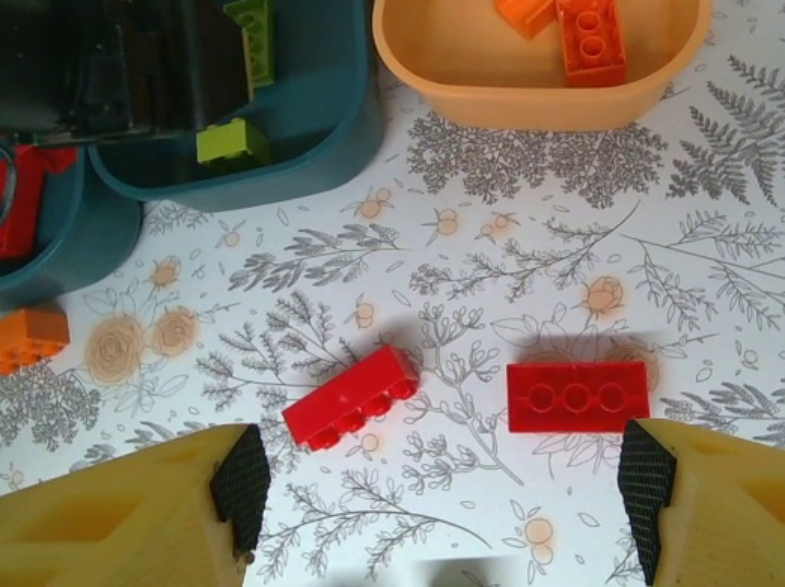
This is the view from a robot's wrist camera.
Q: Is it the orange brick at (591,33) or the red brick at (23,218) that is closer to the gripper's fingertips?
A: The orange brick.
Q: Keeping the orange tub at (404,32) where it is, which way must the red brick at (23,218) be moved to reach it, right or left?
A: Right.
Q: In the photo, compared with the red brick at (23,218), is the orange tub at (404,32) down or up?
A: Up.
